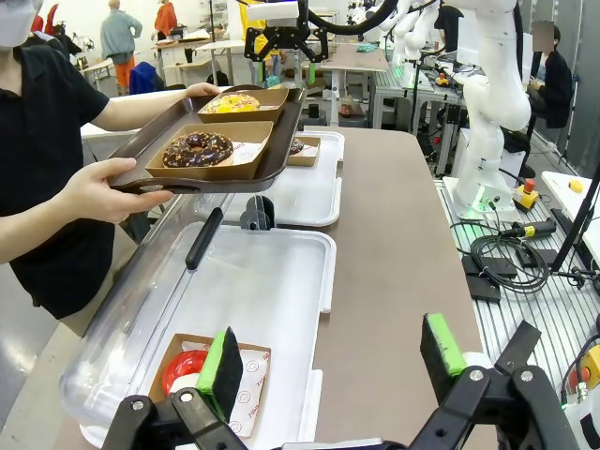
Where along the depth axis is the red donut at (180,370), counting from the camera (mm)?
Its depth is about 397mm.
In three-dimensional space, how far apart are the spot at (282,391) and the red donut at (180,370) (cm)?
Best guess: 13.6cm.
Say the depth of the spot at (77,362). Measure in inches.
Maybe 13.2in.
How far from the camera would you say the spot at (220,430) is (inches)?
Somewhere near 3.1in.
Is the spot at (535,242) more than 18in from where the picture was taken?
yes
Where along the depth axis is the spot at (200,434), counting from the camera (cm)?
About 7.8cm from the camera.
